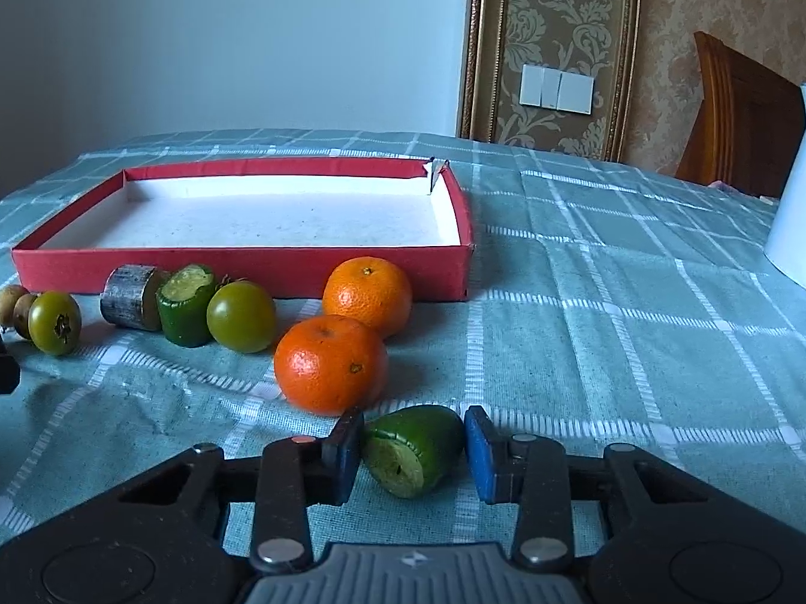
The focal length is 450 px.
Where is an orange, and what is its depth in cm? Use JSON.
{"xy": [329, 360], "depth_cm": 16.4}
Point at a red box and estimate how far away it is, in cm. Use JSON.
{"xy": [269, 221], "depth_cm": 33.9}
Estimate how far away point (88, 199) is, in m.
0.309
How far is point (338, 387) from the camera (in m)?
0.163
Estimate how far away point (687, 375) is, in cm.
21.3
